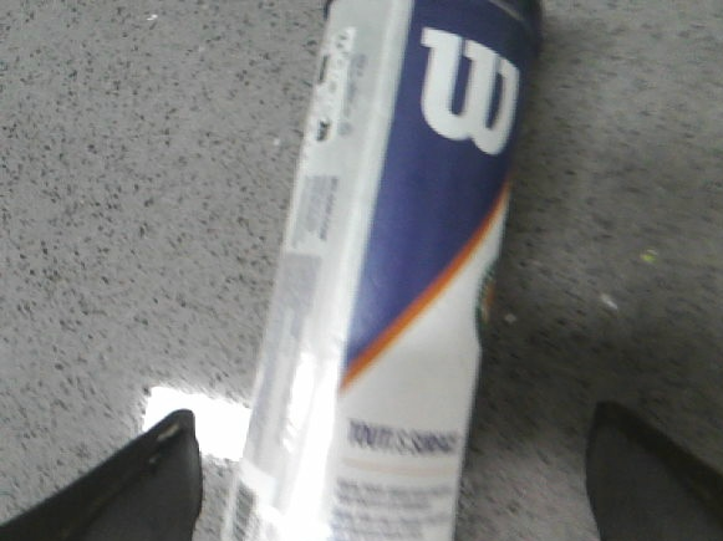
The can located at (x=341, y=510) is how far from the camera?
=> 17.7cm
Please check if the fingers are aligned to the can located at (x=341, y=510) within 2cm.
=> nope
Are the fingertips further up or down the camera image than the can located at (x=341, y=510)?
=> up
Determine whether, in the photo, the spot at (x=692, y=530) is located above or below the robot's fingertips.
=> below
